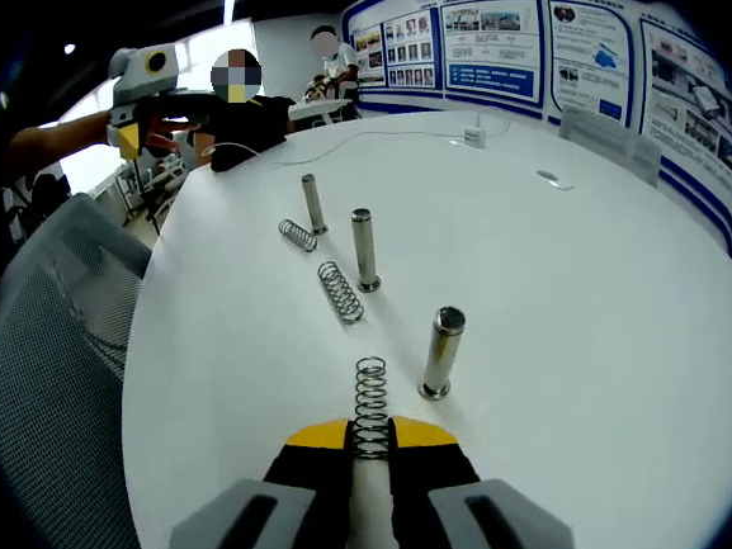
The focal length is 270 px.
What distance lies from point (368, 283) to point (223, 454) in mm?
144

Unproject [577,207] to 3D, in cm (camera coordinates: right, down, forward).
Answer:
(28.5, -9.8, 27.1)

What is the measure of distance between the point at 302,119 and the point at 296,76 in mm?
2428

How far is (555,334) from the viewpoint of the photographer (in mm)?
140

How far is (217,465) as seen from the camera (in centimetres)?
9.9

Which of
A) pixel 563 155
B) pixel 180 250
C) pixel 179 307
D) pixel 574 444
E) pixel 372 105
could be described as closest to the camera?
pixel 574 444

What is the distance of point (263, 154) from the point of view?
58.9 cm

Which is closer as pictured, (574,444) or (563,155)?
(574,444)

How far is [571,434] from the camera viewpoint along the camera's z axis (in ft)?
0.30

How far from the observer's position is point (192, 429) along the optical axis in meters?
0.11

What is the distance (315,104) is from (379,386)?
7.975 feet

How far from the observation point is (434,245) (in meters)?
0.22

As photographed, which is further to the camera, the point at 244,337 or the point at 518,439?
the point at 244,337

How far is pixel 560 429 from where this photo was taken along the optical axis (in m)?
0.10

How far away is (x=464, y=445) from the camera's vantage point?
0.334ft

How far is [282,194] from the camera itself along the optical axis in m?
0.34

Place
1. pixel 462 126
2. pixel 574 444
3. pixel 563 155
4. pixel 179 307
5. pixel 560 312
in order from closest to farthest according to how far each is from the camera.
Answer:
pixel 574 444
pixel 560 312
pixel 179 307
pixel 563 155
pixel 462 126

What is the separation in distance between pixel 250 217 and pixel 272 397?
240 millimetres

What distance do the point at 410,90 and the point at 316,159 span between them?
3282 millimetres

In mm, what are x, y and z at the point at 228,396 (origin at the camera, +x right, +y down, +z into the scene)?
(-82, 71, 132)

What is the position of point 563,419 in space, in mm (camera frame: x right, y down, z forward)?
(107, 76, 98)

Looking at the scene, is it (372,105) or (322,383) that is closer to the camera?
(322,383)

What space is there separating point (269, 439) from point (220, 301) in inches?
4.94
